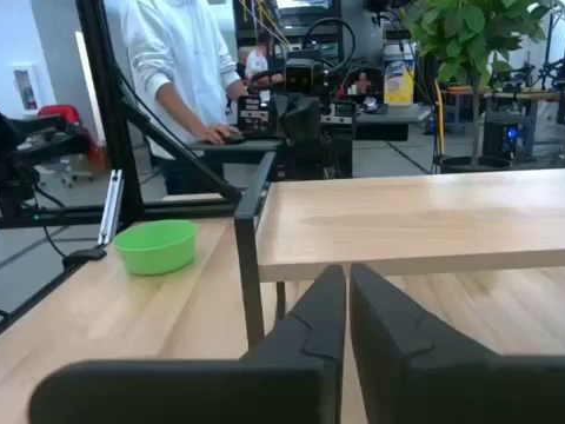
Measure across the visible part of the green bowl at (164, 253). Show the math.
Actual size ≈ 10.0 cm
Opposite edges: (120, 254), (194, 241)
Size in pixels = √((194 − 120)² + (254 − 241)²) = 75 px
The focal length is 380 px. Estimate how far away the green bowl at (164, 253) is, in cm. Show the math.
Distance from the camera = focal length × actual size ÷ size in pixels = 380 × 10.0 ÷ 75 = 50.7 cm
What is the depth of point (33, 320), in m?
0.443
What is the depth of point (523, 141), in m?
4.983
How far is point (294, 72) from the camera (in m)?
0.570
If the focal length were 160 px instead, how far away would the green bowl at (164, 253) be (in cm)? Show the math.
Distance from the camera = focal length × actual size ÷ size in pixels = 160 × 10.0 ÷ 75 = 21.3 cm
